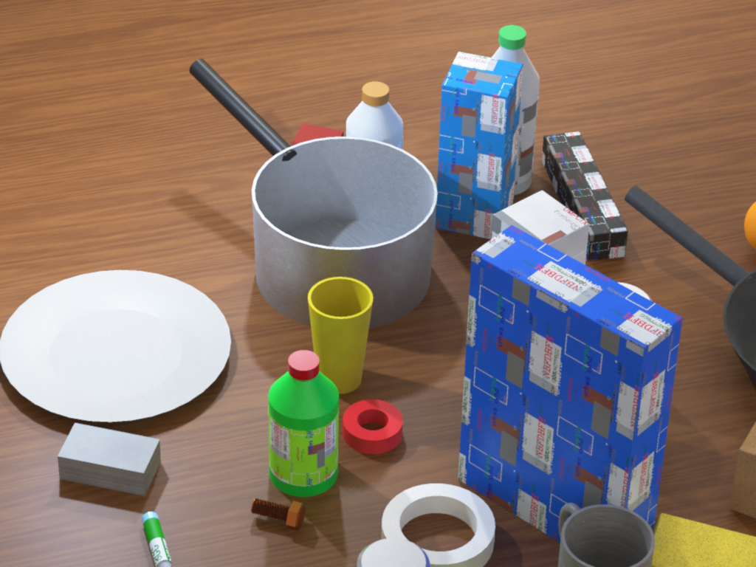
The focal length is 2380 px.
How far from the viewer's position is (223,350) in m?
2.508

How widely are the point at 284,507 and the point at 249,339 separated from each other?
276 mm

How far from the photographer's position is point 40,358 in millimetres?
2505

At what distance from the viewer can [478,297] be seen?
2.227m

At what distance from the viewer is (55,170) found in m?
2.770

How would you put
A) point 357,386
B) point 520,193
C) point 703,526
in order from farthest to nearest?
point 520,193, point 357,386, point 703,526

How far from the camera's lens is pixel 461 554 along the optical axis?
7.467 feet

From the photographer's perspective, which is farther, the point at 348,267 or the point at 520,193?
the point at 520,193

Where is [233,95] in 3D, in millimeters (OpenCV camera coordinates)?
(-162, -211, 2664)

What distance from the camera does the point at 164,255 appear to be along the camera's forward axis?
2.654 m

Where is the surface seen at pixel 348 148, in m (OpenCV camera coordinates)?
(-0.033, -0.150, 2.645)

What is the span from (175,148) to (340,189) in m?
0.242

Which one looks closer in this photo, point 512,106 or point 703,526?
point 703,526

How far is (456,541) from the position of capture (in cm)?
232.2

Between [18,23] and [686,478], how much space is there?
111.0 cm

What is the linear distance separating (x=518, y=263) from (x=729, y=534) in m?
0.345

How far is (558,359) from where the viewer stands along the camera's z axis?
7.187ft
